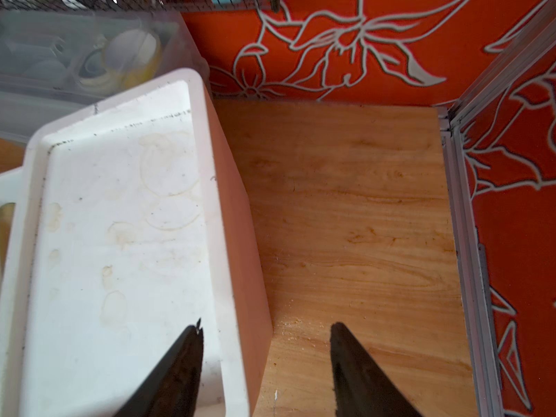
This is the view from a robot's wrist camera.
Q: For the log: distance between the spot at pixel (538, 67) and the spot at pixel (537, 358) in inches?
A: approximately 16.0 inches
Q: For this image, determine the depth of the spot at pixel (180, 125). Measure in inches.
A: approximately 9.2 inches
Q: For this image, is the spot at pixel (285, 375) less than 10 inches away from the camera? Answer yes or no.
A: no
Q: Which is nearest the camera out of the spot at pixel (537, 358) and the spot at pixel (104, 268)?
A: the spot at pixel (104, 268)
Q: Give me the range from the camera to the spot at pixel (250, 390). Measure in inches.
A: approximately 5.5 inches
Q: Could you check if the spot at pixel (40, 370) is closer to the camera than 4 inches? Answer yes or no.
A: no
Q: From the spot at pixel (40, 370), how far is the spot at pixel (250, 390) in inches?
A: approximately 6.6 inches
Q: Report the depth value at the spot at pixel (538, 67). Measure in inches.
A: approximately 15.2 inches
